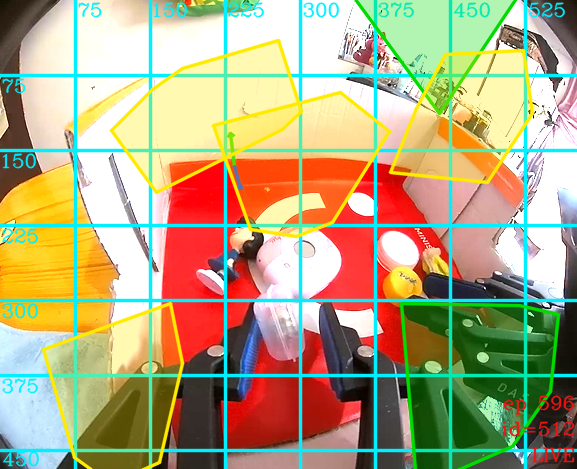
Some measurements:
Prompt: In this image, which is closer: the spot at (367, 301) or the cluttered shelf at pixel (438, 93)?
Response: the spot at (367, 301)

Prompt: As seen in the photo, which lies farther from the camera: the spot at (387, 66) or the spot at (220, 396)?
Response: the spot at (387, 66)

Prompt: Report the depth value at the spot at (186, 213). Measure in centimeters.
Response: 17cm

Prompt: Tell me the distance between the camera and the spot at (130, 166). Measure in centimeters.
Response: 10cm

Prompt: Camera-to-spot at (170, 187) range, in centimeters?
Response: 18cm

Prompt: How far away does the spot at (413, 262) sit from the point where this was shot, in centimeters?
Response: 16cm

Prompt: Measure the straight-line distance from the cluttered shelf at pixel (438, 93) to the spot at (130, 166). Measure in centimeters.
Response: 142cm

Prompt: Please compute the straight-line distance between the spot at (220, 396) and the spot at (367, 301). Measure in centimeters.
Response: 12cm

